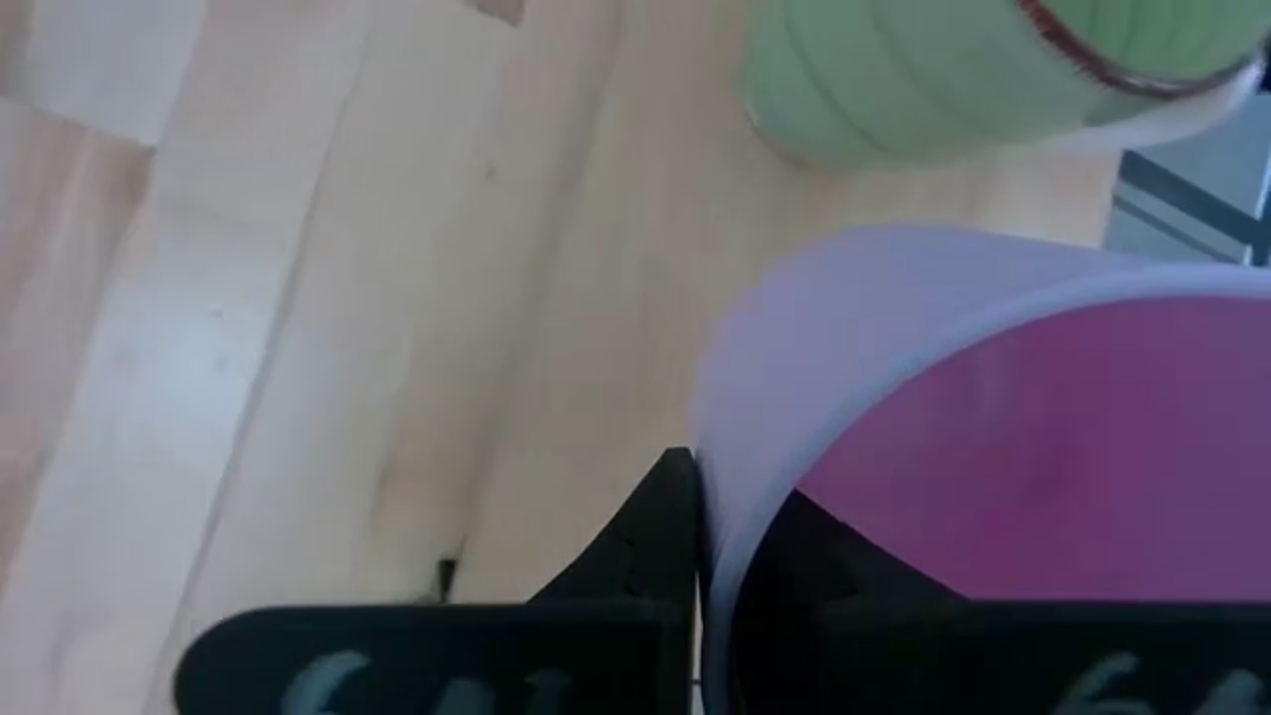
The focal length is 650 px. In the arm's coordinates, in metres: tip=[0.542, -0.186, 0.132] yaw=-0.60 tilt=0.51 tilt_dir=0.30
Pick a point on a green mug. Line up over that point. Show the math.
Green mug: at (934, 80)
Where the gripper would land: (588, 443)
Error right in the picture ~ 0.051 m
Error up in the picture ~ 0.076 m
Picture right, in the arm's axes = (cos(yaw), sin(yaw)) = (cos(-0.60), sin(-0.60)) = (0.825, -0.565)
Picture up, in the arm's axes = (-sin(yaw), cos(yaw)) = (0.565, 0.825)
Move = error right * picture right + error up * picture up = 0.051 * (0.825, -0.565) + 0.076 * (0.565, 0.825) = (0.085, 0.034) m
Target = tip + move = (0.542, -0.186) + (0.085, 0.034) = (0.627, -0.152) m
Length of the move = sqrt(0.085**2 + 0.034**2) = 0.092 m
Lined up to begin with (within 0.02 m)? 0.092 >= 0.02, so no
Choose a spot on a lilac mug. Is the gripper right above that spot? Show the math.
Lilac mug: at (872, 340)
Where the gripper would land: (588, 443)
Error right in the picture ~ 0.004 m
Error up in the picture ~ 0.020 m
Picture right, in the arm's axes = (cos(yaw), sin(yaw)) = (cos(-0.60), sin(-0.60)) = (0.825, -0.565)
Picture up, in the arm's axes = (-sin(yaw), cos(yaw)) = (0.565, 0.825)
Move = error right * picture right + error up * picture up = 0.004 * (0.825, -0.565) + 0.020 * (0.565, 0.825) = (0.015, 0.014) m
Target = tip + move = (0.542, -0.186) + (0.015, 0.014) = (0.557, -0.172) m
Length of the move = sqrt(0.015**2 + 0.014**2) = 0.021 m
Lined up (within 0.02 m)? 0.021 >= 0.02, so no
